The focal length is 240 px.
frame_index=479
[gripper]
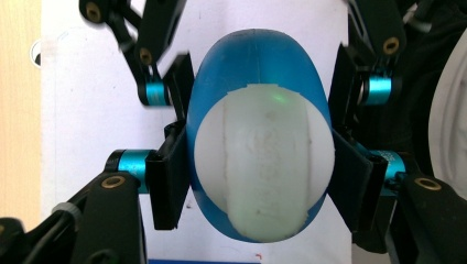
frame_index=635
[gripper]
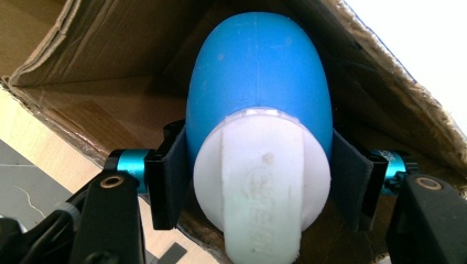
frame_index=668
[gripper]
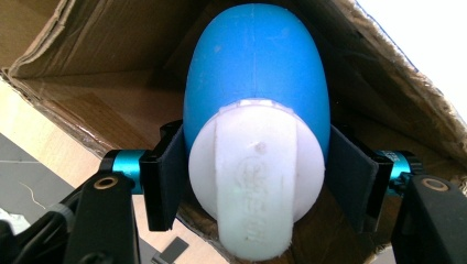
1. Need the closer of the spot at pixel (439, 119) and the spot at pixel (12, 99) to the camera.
the spot at pixel (439, 119)
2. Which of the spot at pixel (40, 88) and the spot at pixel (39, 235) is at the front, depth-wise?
the spot at pixel (39, 235)
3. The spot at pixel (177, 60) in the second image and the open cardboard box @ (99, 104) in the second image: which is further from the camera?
the spot at pixel (177, 60) in the second image
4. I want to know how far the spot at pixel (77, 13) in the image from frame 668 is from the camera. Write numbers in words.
eight centimetres
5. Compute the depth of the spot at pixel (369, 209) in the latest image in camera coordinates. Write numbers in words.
seven centimetres
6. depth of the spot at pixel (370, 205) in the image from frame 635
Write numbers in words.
eight centimetres
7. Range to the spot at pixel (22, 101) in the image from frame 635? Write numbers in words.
eight centimetres
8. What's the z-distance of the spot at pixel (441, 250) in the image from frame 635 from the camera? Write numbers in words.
five centimetres
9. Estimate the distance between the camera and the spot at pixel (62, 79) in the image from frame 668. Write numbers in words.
ten centimetres
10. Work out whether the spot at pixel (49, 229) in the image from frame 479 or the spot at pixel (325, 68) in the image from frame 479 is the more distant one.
the spot at pixel (325, 68) in the image from frame 479
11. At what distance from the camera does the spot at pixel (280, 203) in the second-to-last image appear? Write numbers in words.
six centimetres
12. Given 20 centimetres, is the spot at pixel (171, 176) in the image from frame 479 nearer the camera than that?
yes
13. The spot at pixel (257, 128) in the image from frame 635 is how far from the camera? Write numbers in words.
six centimetres
